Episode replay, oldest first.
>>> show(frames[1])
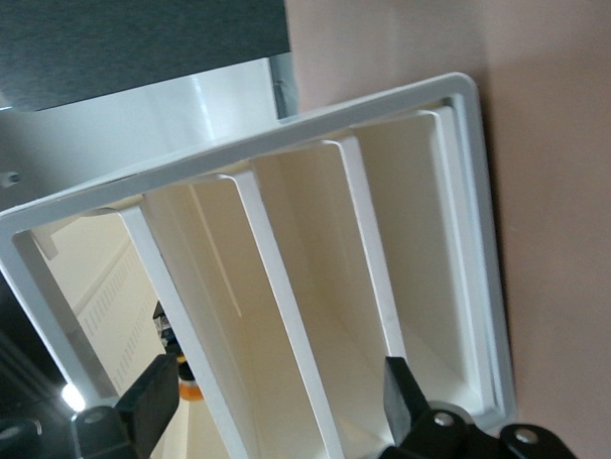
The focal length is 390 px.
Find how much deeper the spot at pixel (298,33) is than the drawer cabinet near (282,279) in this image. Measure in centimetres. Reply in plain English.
33.5 centimeters behind.
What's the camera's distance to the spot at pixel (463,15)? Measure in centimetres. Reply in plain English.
24.6 centimeters or so.
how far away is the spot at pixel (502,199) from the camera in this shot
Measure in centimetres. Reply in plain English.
Maybe 26.1 centimeters.
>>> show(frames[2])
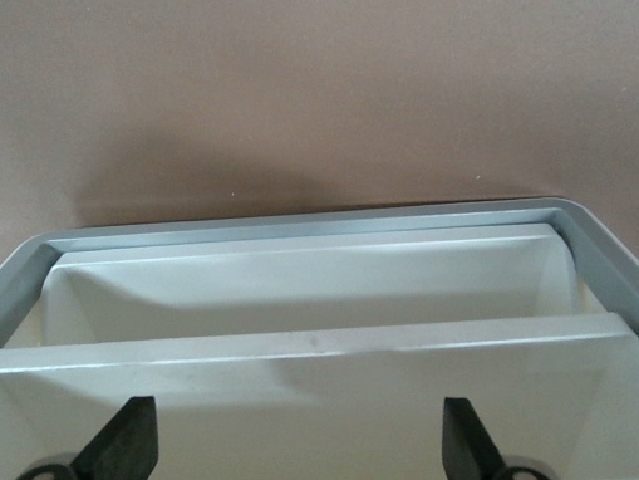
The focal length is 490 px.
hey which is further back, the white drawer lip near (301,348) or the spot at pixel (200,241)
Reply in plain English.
Looks like the spot at pixel (200,241).
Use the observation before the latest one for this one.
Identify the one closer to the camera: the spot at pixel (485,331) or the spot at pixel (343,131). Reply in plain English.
The spot at pixel (343,131) is nearer the lens.
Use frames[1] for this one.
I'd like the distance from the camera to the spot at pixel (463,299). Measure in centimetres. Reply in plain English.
It's roughly 30.8 centimeters from the lens.
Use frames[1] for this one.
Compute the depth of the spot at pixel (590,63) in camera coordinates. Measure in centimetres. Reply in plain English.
I'd estimate 17.8 centimeters.
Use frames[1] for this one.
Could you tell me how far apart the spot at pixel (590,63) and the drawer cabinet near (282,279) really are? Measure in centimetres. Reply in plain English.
~19.3 centimeters
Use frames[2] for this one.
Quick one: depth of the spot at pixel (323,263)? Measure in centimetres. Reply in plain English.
It's about 24.4 centimeters away.
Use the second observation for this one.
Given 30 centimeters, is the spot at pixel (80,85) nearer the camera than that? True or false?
True.
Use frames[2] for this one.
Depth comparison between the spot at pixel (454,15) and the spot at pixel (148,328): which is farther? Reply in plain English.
The spot at pixel (148,328) sits farther back.
